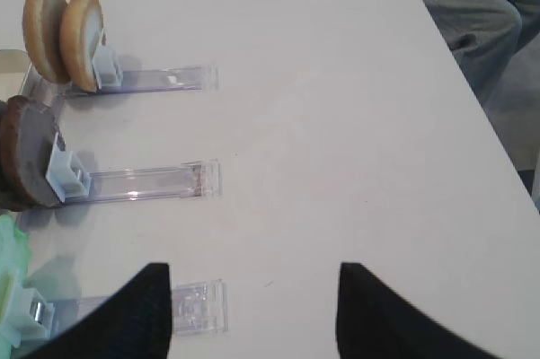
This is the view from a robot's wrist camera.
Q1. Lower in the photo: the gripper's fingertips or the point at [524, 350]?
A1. the point at [524, 350]

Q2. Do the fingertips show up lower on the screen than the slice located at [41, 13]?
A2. yes

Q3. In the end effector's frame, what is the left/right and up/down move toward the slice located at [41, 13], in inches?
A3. left by 6.3 inches and up by 3.0 inches

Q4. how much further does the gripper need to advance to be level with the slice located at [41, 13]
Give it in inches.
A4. 10.3 inches

